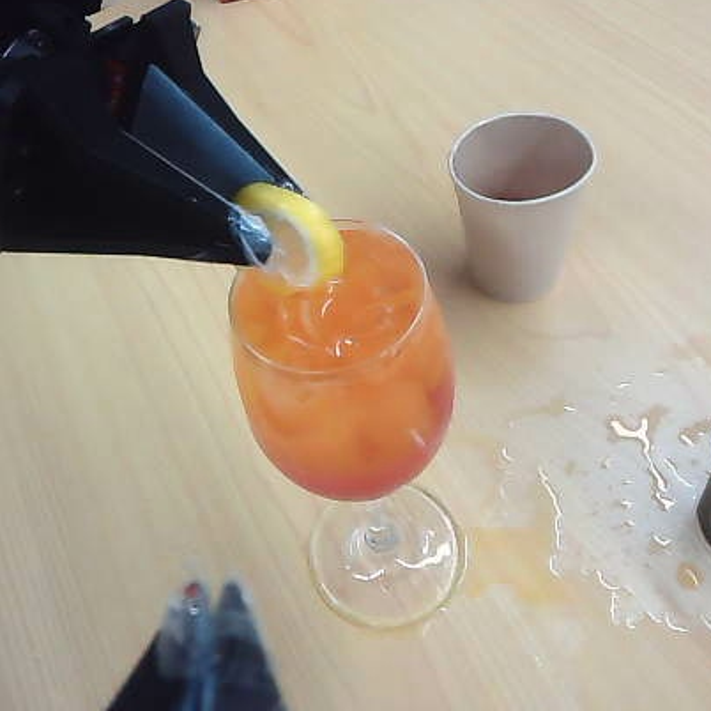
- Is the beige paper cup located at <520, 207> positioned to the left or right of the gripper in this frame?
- right
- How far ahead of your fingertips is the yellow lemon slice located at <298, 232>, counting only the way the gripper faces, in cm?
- 17.1 centimetres
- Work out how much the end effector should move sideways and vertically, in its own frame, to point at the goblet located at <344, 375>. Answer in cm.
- 2.2 centimetres right, then 6.6 centimetres down
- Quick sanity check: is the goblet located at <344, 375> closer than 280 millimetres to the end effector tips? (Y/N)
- Y
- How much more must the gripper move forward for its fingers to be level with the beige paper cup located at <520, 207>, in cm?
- 31.5 centimetres
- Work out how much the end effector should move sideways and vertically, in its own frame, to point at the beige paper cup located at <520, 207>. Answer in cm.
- 12.1 centimetres right, then 10.2 centimetres down
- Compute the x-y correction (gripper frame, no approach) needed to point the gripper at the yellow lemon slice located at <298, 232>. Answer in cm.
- 0.8 centimetres right, then 4.2 centimetres down
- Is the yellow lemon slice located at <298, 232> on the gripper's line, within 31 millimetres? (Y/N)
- N
